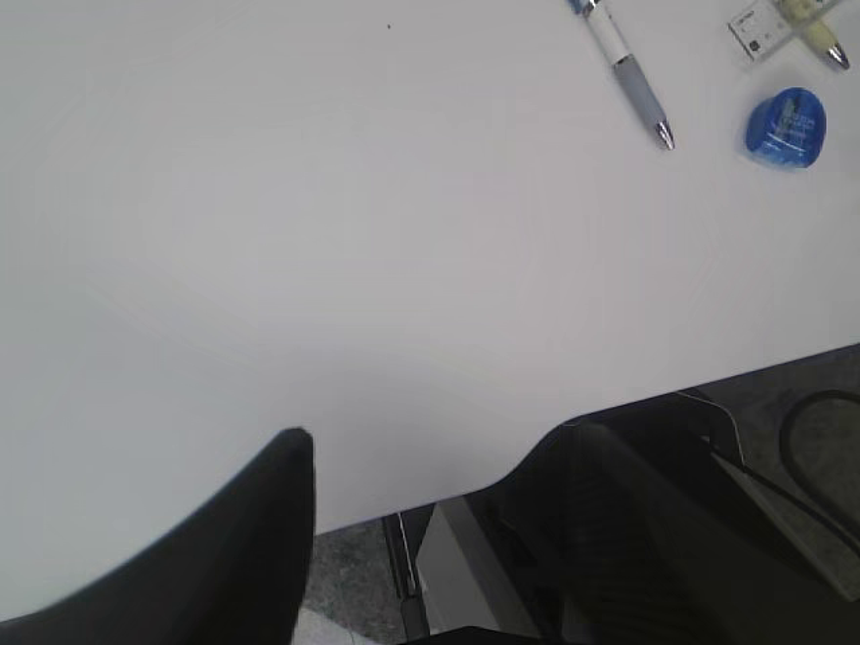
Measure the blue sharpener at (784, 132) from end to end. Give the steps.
Real size: about 4.2 cm
Opposite edges: (784, 89), (784, 167)
Size in the image = 167 - 89 = 78 px
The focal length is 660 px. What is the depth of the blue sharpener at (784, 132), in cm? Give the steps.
Distance = focal length * real size / size in the image = 660 * 4.2 / 78 = 35.5 cm
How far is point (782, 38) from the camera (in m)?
0.375
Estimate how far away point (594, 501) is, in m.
0.104
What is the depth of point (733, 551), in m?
0.079
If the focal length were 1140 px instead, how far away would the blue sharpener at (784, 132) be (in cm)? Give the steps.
Distance = focal length * real size / size in the image = 1140 * 4.2 / 78 = 61.4 cm
